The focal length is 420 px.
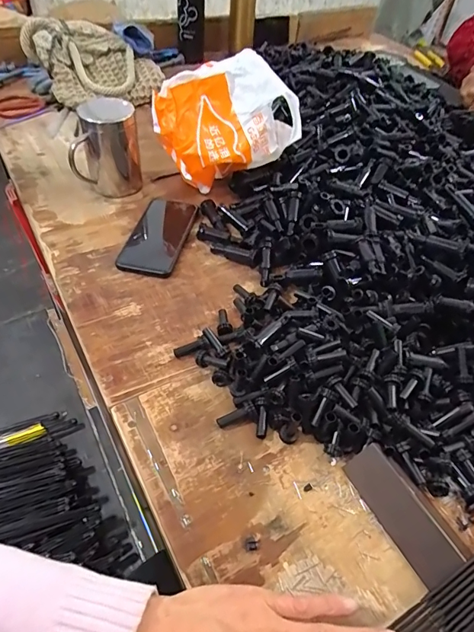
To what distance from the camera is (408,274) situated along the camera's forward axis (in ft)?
1.647

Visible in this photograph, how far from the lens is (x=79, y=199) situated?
25.40 inches

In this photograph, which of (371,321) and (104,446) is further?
(104,446)

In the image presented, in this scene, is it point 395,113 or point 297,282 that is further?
point 395,113

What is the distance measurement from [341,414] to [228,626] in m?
0.189

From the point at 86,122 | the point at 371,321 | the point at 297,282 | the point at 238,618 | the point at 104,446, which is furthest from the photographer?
the point at 104,446

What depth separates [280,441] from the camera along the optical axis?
0.411 meters

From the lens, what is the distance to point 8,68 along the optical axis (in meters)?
0.896

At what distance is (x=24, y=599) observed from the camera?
0.285 meters

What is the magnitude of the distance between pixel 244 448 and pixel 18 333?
3.844 ft

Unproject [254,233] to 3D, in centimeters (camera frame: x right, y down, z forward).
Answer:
(2.4, -11.7, 60.0)

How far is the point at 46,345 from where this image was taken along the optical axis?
4.366 feet

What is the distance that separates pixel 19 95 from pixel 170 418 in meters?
0.785

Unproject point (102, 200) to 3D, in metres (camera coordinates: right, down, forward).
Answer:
(-0.207, -0.178, 0.656)

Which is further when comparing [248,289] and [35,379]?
[35,379]

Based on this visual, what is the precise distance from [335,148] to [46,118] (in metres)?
0.541

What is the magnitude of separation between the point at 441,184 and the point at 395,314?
0.261 metres

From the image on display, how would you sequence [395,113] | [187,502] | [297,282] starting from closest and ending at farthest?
[187,502] → [297,282] → [395,113]

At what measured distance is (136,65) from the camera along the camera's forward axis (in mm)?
843

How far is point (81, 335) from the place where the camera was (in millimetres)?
477

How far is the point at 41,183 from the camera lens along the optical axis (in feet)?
2.197

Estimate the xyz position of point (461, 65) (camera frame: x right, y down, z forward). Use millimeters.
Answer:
(518, -580, 981)

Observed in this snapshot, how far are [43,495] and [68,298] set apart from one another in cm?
66.1
